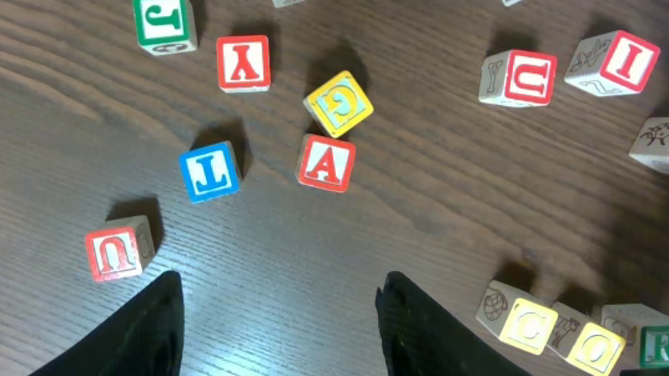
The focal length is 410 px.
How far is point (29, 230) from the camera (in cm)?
26.9
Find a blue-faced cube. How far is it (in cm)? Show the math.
Position in the image: (210, 171)
Endpoints: (185, 179), (237, 165)
Apparent size = √((237 - 185)² + (179 - 165)²) = 54 px
Actual size ≈ 3.2 cm
Depth = focal length · actual size / apparent size = 410 · 3.2 / 54 = 24.3 cm
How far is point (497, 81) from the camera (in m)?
0.252
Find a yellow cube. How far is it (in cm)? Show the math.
Position in the image: (338, 105)
Endpoints: (317, 120), (361, 90)
Apparent size = √((361 - 317)² + (120 - 90)²) = 53 px
Actual size ≈ 3.2 cm
Depth = focal length · actual size / apparent size = 410 · 3.2 / 53 = 24.8 cm
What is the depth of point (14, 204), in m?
0.268
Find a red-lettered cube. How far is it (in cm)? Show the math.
Position in the image: (244, 53)
Endpoints: (242, 37), (245, 92)
Apparent size = √((245 - 242)² + (92 - 37)²) = 55 px
Actual size ≈ 3.2 cm
Depth = focal length · actual size / apparent size = 410 · 3.2 / 55 = 23.9 cm
